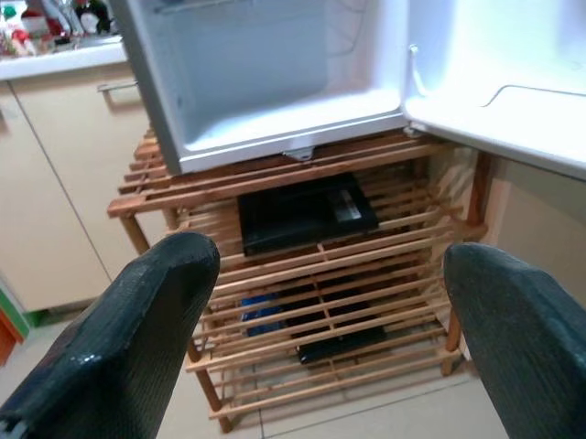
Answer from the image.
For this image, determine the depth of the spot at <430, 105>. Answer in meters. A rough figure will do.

0.44m

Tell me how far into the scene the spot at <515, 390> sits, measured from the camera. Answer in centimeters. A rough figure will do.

7cm

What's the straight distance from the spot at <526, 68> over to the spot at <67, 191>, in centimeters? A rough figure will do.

105cm

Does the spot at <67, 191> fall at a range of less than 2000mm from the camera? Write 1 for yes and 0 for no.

1

